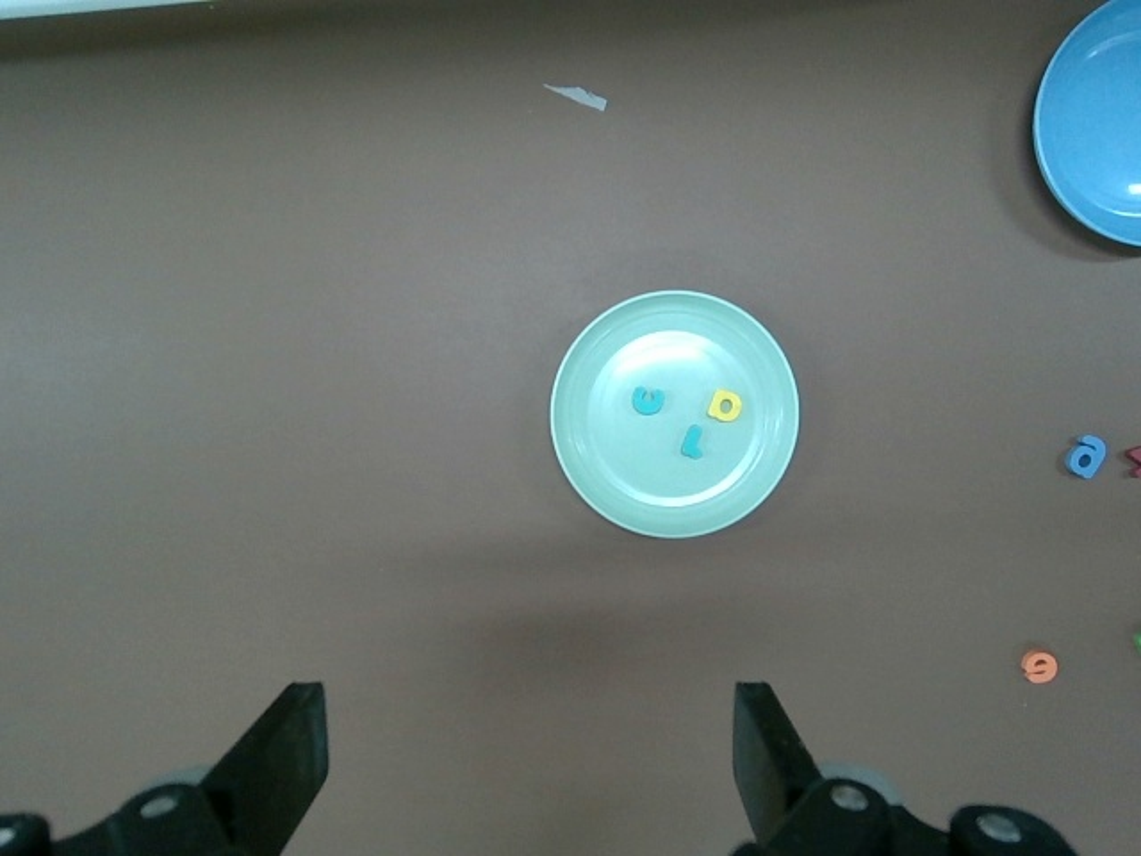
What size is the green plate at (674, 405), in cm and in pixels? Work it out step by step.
Real span ≈ 19.8 cm
Opposite edges: (674, 291), (674, 537)
Apparent span = 537 - 291 = 246 px
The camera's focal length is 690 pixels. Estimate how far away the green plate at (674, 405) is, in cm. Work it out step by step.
Depth = focal length × real span / apparent span = 690 × 19.8 / 246 = 55.5 cm
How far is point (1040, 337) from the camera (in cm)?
56.2
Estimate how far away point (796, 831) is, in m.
0.10
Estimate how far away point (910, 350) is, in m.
0.57
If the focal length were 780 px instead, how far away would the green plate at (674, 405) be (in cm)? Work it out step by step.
Depth = focal length × real span / apparent span = 780 × 19.8 / 246 = 62.8 cm
